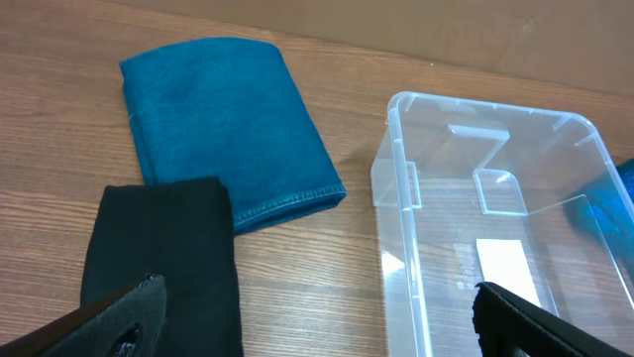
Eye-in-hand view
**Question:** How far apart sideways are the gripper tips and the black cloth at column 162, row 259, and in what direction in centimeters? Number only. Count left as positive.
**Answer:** 15.2

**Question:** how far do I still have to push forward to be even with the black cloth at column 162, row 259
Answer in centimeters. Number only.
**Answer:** 17.6

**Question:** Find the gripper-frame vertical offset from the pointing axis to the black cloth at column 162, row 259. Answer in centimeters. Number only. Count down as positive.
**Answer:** 13.6

